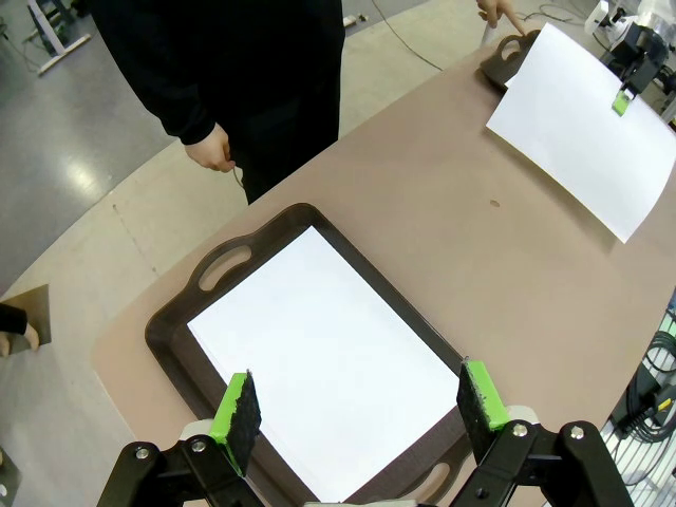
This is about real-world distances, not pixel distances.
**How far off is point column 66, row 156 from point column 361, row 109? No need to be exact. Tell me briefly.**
Best guess: 1.7 metres.

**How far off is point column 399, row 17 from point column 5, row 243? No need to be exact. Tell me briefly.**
Best guess: 2.7 metres.

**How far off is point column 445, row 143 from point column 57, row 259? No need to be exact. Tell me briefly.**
Best guess: 1.8 metres.

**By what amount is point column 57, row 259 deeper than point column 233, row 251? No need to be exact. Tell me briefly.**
Approximately 1.0 metres.

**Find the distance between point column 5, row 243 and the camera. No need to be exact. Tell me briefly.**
1.5 metres or so.

